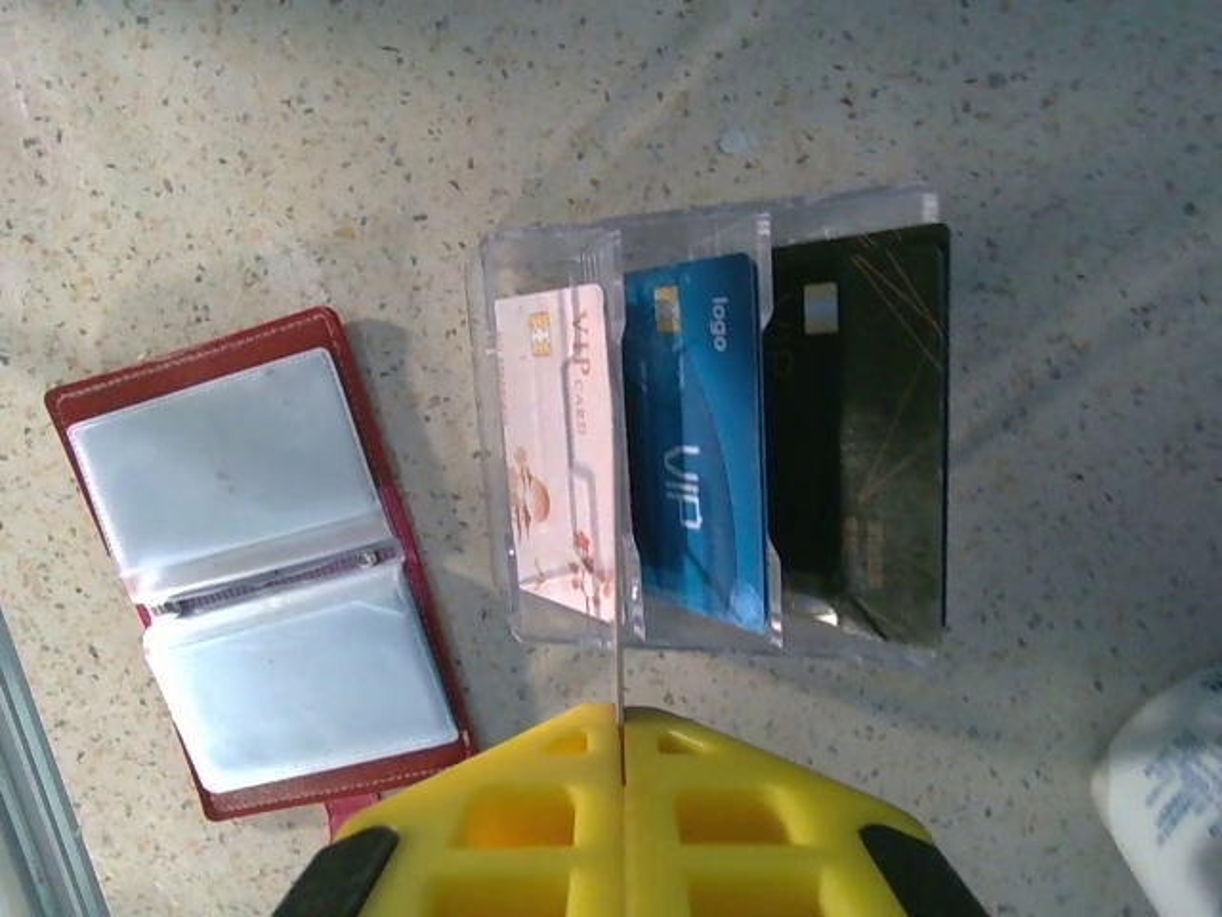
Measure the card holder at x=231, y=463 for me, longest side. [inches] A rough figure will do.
Roughly 6 inches at its longest.

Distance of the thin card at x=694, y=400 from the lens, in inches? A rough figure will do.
Roughly 7 inches from the viewpoint.

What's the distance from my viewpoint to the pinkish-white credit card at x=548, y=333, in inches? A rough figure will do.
Looks like 7 inches.

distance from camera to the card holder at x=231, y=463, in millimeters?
Somewhere near 234 millimeters.

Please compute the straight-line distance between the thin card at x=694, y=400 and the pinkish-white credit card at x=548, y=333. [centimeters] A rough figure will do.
Around 4 centimeters, point to point.

